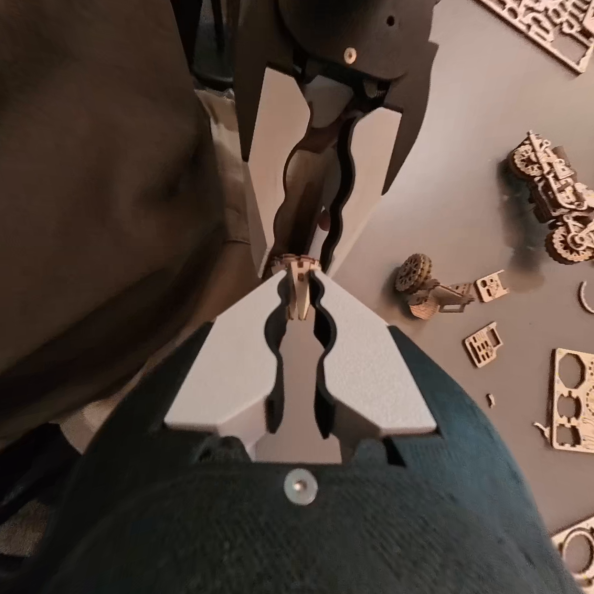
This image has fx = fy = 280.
From the camera's viewpoint, the farther of point column 86, row 145 and point column 246, row 262 is point column 246, row 262.
Between point column 538, row 137 and point column 293, row 75, the nearer to the camera turns out to be point column 293, row 75.
The z-distance from the camera to point column 124, row 379 is 242 mm.
Looking through the camera, point column 501, row 435 is about 245 mm away.
The range from the camera to point column 554, row 164 is 240 mm.
The distance separating point column 293, row 75 and point column 554, row 164 is roughly 252 mm.
